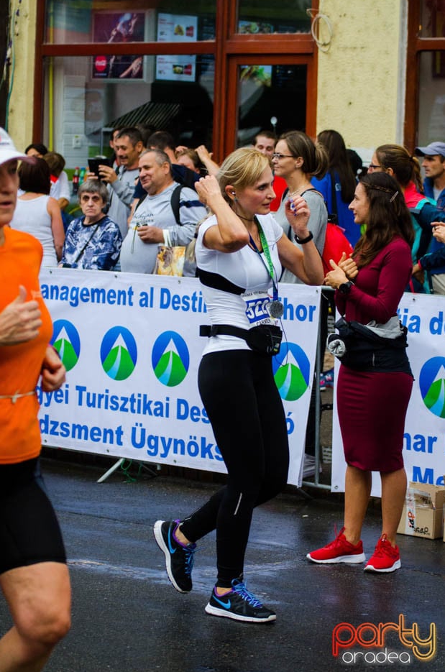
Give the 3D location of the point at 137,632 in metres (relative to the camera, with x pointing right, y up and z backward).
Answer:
(-0.37, -1.30, -4.97)

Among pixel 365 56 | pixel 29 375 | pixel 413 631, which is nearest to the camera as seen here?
pixel 29 375

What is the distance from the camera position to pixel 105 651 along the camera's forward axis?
4736 millimetres

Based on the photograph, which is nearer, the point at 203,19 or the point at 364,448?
the point at 364,448

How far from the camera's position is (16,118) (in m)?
13.9

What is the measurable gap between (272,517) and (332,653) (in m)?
2.35

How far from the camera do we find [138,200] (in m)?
9.48

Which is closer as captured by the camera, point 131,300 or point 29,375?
point 29,375

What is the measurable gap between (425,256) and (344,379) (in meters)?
1.80

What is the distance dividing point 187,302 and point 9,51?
7172mm

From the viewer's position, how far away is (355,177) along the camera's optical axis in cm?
925

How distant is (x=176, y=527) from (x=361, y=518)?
1.22 metres

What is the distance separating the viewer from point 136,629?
502cm

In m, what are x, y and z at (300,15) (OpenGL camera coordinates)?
(0.80, 3.31, -11.77)

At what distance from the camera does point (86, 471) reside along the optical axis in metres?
8.42

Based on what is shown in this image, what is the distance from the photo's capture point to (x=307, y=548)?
645cm

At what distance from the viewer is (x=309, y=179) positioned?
306 inches

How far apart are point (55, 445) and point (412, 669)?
4.36 metres

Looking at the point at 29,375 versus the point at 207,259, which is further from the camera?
the point at 207,259

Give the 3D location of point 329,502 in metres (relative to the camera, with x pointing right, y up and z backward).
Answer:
(0.71, -1.10, -7.54)

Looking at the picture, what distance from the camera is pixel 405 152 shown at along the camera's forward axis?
7592 millimetres

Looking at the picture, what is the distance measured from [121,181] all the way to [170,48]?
9.75 ft

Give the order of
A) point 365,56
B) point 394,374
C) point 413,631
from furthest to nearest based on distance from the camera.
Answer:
1. point 365,56
2. point 394,374
3. point 413,631
